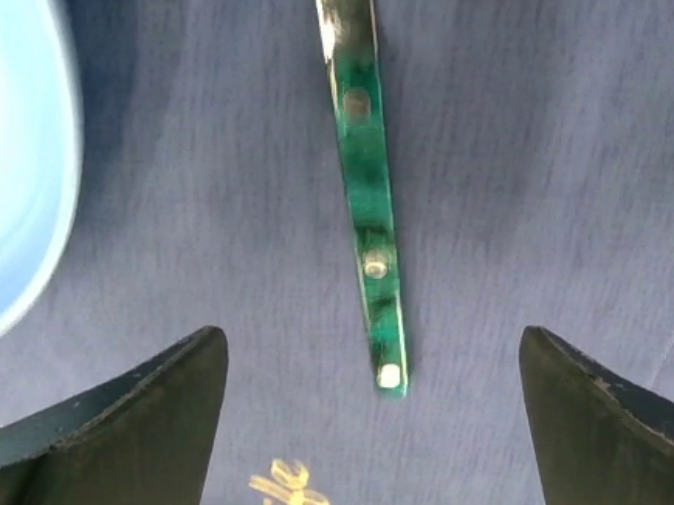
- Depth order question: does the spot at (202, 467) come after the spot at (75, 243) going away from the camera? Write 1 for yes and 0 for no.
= 0
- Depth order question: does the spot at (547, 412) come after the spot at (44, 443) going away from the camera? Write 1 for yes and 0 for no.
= 1
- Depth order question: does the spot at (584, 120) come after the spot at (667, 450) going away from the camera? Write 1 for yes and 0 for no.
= 1
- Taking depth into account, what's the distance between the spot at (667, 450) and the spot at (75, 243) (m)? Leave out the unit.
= 0.158
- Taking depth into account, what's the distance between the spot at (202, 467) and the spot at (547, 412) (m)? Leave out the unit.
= 0.074
